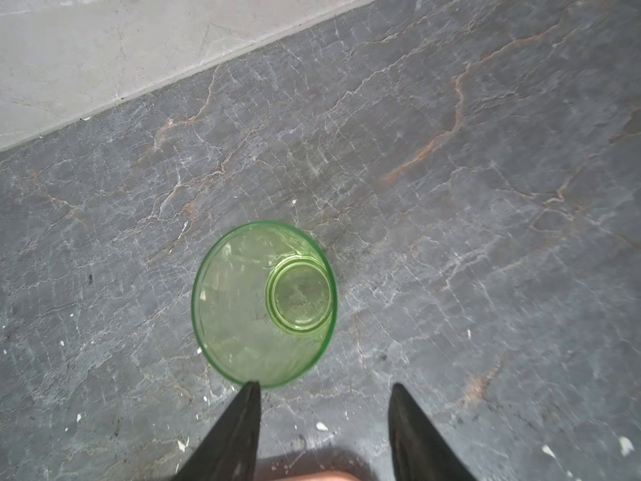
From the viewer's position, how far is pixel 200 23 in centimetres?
26.8

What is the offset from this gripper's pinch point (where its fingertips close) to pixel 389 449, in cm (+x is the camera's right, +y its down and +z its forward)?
(5.3, 9.9, 11.1)

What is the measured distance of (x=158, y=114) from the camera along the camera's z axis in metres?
0.29

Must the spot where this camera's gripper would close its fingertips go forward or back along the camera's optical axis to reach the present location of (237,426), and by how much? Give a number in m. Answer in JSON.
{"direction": "back", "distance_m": 0.022}

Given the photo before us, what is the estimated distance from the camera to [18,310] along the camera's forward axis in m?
0.29

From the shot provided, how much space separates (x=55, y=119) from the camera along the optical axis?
1.040 ft

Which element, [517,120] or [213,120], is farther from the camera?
[213,120]

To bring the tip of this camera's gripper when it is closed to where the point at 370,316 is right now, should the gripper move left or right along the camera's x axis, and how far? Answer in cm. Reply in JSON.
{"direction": "right", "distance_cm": 4.1}

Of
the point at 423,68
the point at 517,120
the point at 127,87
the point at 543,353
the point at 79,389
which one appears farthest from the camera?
the point at 127,87

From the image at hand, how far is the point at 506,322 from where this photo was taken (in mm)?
202

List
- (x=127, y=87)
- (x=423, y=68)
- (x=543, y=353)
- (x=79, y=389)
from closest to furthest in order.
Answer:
(x=543, y=353) < (x=423, y=68) < (x=79, y=389) < (x=127, y=87)

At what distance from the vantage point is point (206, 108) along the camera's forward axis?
0.28 m

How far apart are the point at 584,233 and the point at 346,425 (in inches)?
8.98

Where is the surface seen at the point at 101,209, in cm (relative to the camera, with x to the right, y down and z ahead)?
(-23.0, -3.1, 28.7)

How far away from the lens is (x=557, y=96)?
0.22 meters

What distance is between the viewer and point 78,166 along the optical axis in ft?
0.99

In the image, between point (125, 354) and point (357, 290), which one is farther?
point (125, 354)

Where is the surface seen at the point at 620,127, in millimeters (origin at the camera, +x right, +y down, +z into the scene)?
(232, -82, 206)

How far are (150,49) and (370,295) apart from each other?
31.9 centimetres

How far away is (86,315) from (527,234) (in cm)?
40.8

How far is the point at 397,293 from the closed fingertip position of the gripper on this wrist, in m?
0.14

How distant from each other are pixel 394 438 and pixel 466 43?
290 millimetres

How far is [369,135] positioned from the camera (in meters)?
0.24

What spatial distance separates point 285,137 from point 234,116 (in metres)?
0.06

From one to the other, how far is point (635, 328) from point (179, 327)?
358 mm

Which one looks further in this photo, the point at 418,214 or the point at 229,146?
the point at 229,146

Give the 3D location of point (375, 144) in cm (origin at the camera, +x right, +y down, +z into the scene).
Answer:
(4.9, -8.1, 24.1)
